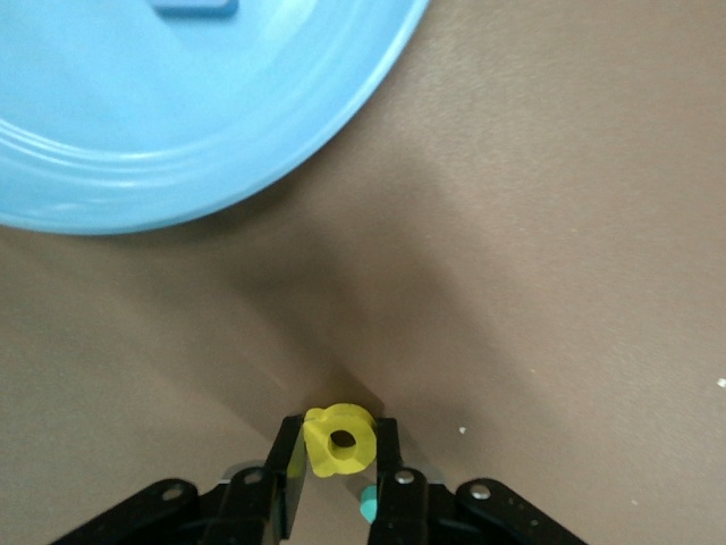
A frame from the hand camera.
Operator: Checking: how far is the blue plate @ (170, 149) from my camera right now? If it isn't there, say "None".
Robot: 12.9 cm
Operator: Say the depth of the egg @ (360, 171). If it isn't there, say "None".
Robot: None
